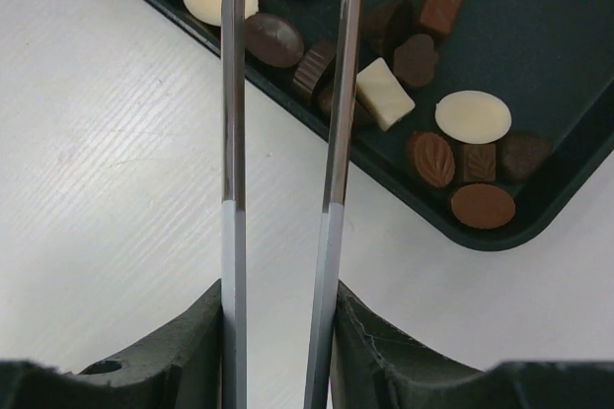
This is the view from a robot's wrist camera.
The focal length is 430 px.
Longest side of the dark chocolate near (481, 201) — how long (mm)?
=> 37mm
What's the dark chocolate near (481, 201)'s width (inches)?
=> 1.0in
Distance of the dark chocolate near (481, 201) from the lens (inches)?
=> 9.2in
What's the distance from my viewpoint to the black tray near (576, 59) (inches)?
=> 9.4in
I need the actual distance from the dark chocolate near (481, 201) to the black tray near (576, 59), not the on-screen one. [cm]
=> 9.9cm
